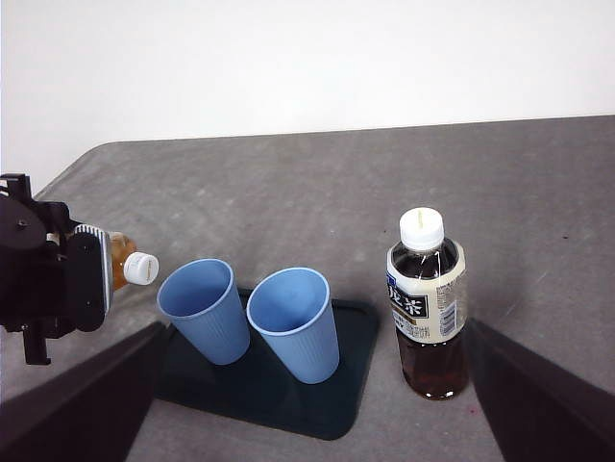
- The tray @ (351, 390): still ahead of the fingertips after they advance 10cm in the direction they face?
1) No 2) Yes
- 2
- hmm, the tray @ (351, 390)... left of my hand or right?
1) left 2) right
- 2
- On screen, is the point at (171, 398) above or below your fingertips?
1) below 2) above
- 1
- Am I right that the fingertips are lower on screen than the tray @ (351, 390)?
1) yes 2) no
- 2
